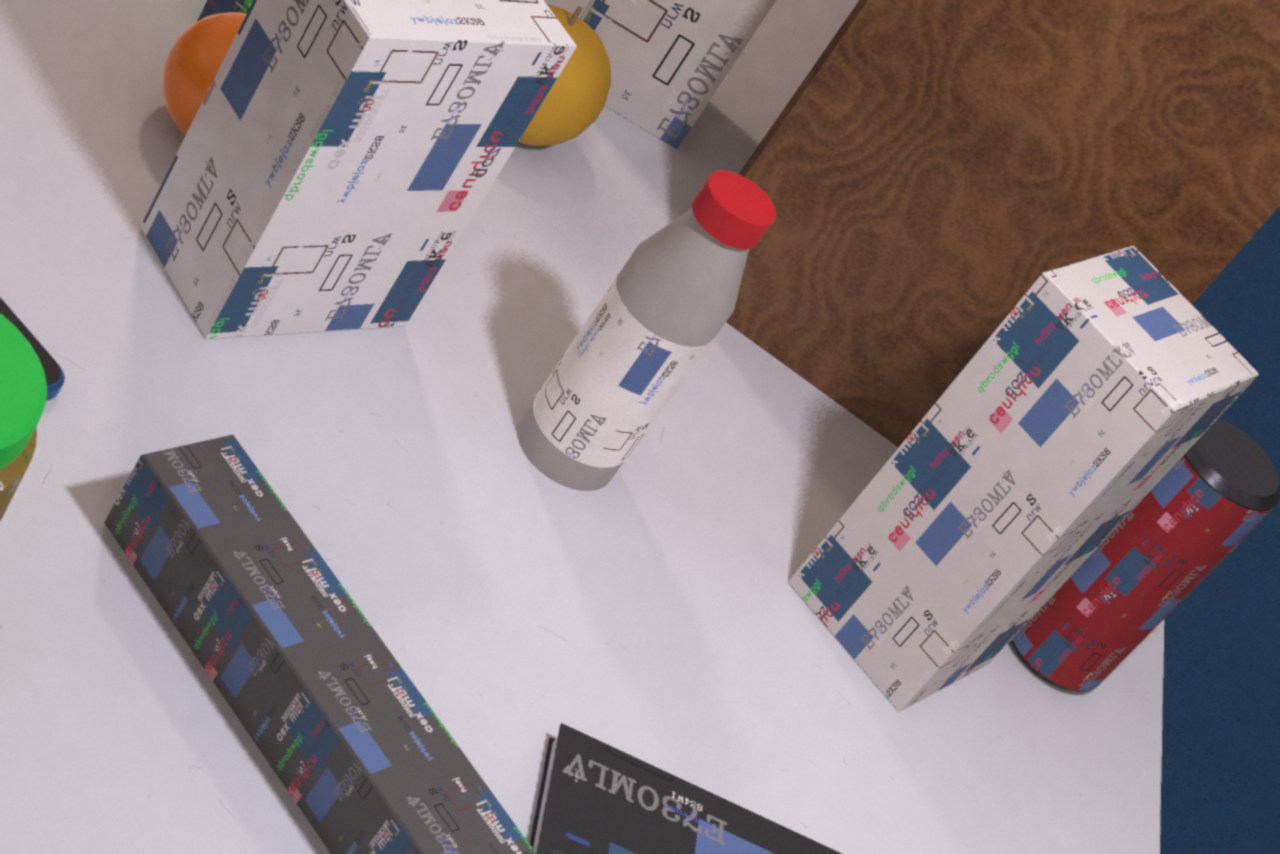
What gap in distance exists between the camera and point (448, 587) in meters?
0.891

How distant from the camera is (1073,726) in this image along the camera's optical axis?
1.028m

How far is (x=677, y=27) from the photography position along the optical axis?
1.161 m

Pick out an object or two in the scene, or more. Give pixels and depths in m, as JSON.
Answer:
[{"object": "box", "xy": [346, 157], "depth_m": 0.875}, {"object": "bottle", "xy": [644, 336], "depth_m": 0.917}]

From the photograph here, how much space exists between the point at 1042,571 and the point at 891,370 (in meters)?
0.180

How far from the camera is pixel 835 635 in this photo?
0.986 meters

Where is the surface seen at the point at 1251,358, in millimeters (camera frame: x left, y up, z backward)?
(-842, 94, -3229)

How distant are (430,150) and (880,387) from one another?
0.958 ft

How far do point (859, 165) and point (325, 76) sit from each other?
0.293 m

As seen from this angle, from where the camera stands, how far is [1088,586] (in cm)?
100.9

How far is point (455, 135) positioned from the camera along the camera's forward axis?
90.1cm

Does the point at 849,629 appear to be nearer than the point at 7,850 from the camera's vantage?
No

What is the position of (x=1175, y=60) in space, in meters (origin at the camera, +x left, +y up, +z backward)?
(-0.223, 0.153, -0.978)

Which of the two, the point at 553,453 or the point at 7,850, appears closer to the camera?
the point at 7,850

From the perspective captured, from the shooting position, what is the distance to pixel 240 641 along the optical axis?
0.785 metres

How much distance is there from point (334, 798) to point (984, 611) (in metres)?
0.296

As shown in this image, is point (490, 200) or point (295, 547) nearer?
point (295, 547)

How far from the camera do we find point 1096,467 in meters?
0.891
